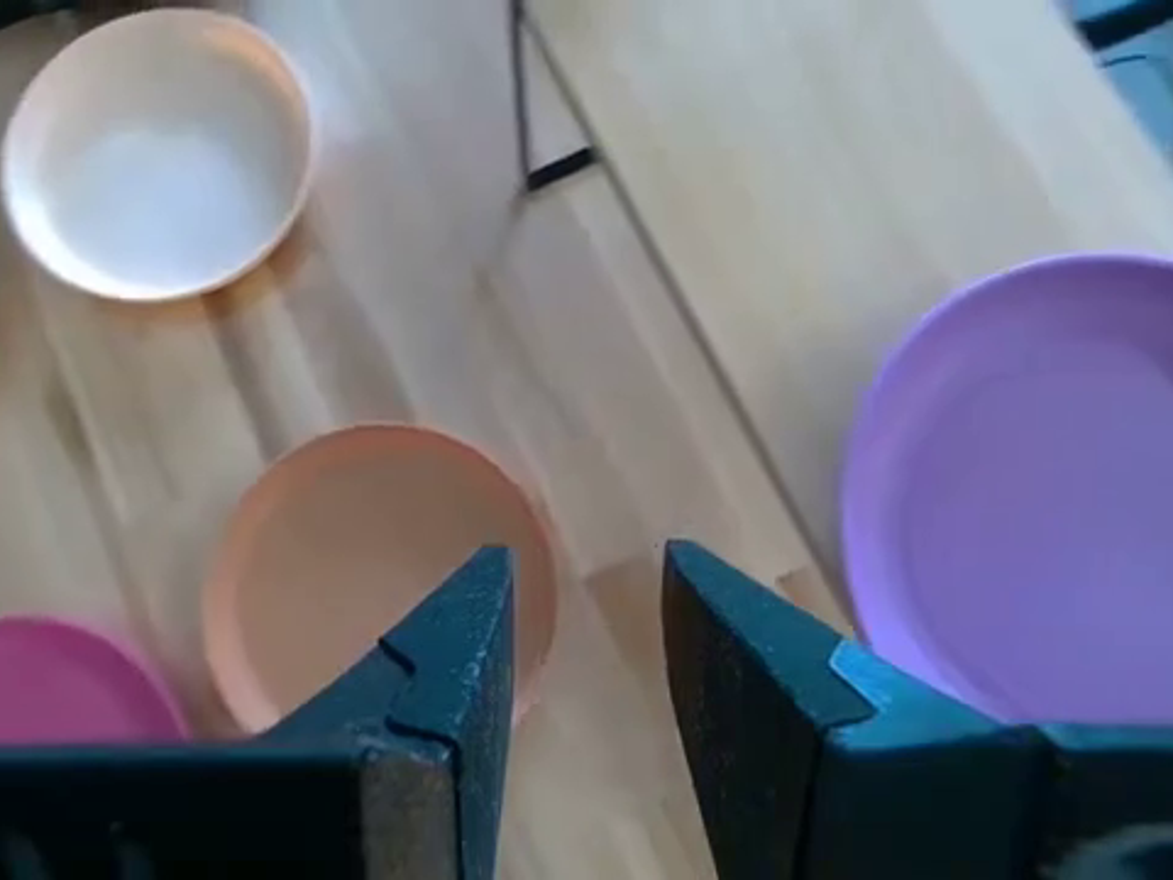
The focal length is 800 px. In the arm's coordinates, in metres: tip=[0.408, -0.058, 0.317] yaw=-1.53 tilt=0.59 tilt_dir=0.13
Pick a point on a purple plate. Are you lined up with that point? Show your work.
Purple plate: pixel (1088, 492)
Going straight down, the gripper lands at: (569, 616)
Error right in the image: about 0.185 m
Error up in the image: about 0.041 m
Image right, in the arm's axes = (cos(yaw), sin(yaw)) = (cos(-1.53), sin(-1.53)) = (0.041, -0.999)
Image up, in the arm's axes = (-sin(yaw), cos(yaw)) = (0.999, 0.041)
Move = error right * image right + error up * image up = 0.185 * (0.041, -0.999) + 0.041 * (0.999, 0.041) = (0.049, -0.183) m
New position = tip + move = (0.408, -0.058) + (0.049, -0.183) = (0.457, -0.241) m
Distance to move = sqrt(0.049^2 + (-0.183)^2) = 0.189 m
Lined up (within 0.02 m)? 0.189 >= 0.02, so no
